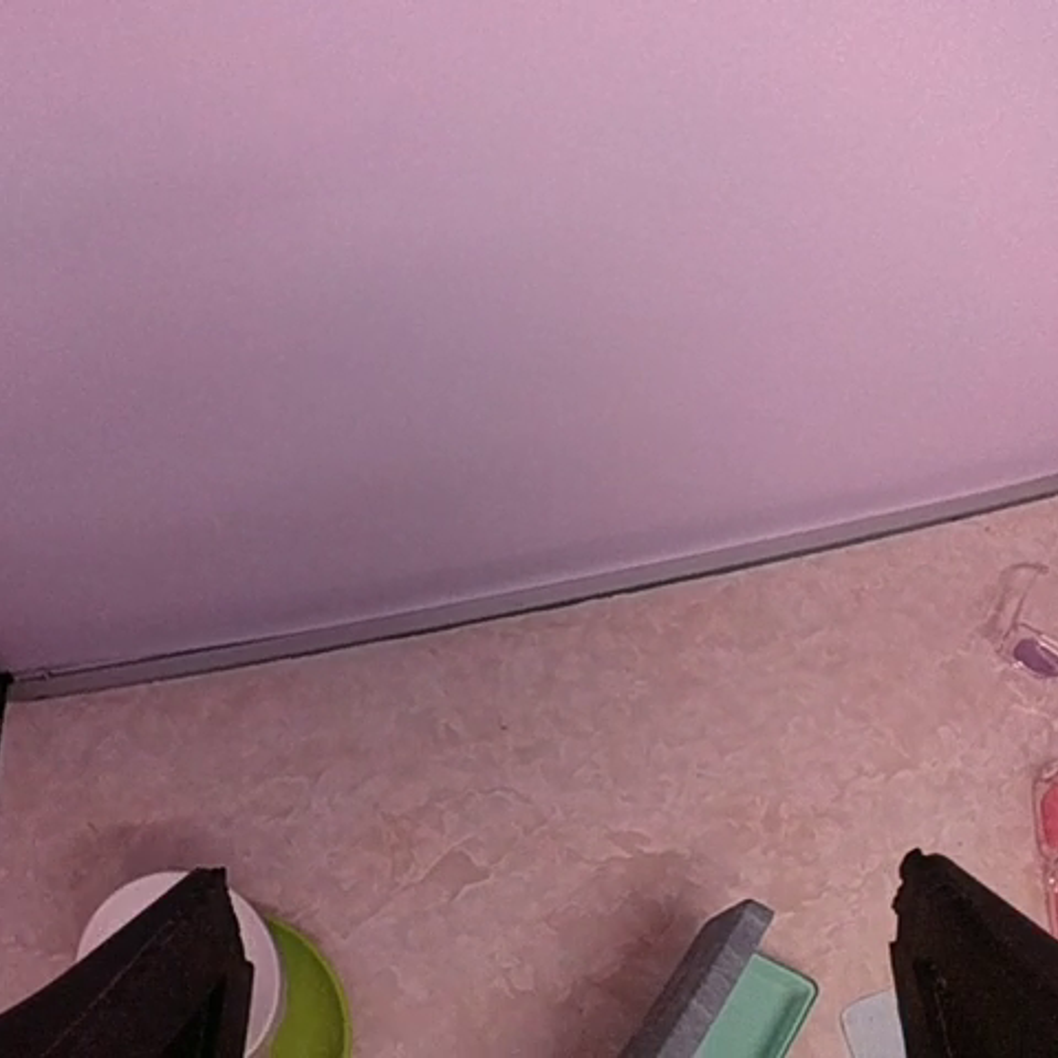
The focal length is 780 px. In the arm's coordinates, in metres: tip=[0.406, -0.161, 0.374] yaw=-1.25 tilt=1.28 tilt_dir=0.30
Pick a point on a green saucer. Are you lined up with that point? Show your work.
Green saucer: pixel (314, 1030)
Going straight down, the gripper lands: below the image
Offset right in the image ≈ -0.114 m
Offset up in the image ≈ 0.040 m
Image right, in the arm's axes = (cos(yaw), sin(yaw)) = (cos(-1.25), sin(-1.25)) = (0.315, -0.949)
Image up, in the arm's axes = (-sin(yaw), cos(yaw)) = (0.949, 0.315)
Move = offset right × image right + offset up × image up = -0.114 × (0.315, -0.949) + 0.040 × (0.949, 0.315) = (0.002, 0.121) m
New position = tip + move = (0.406, -0.161) + (0.002, 0.121) = (0.408, -0.040) m
Length of the move = √(0.002² + 0.121²) = 0.121 m
Lined up (within 0.02 m)? 0.121 ≥ 0.02, so no
